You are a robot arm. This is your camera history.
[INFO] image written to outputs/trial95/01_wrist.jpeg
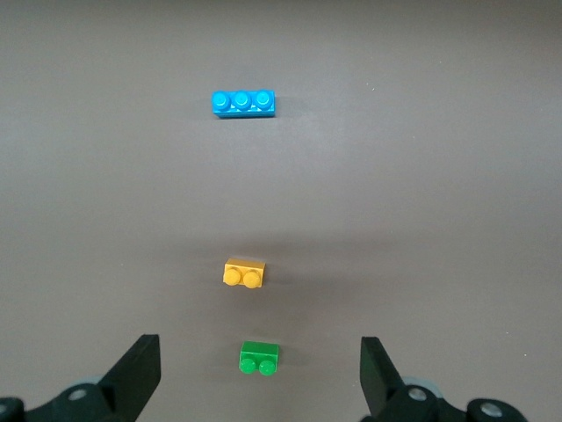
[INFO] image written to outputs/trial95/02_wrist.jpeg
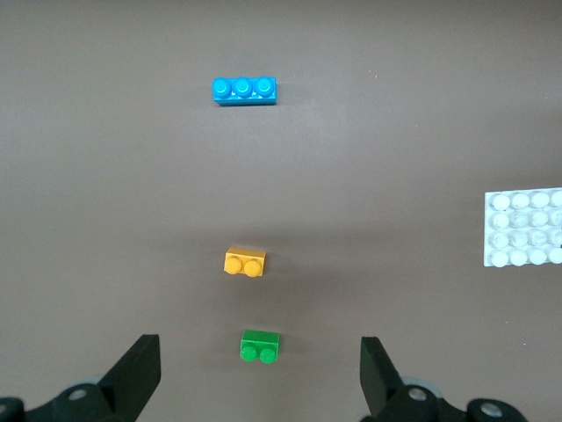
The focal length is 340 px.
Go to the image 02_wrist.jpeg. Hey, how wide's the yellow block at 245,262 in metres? 0.037
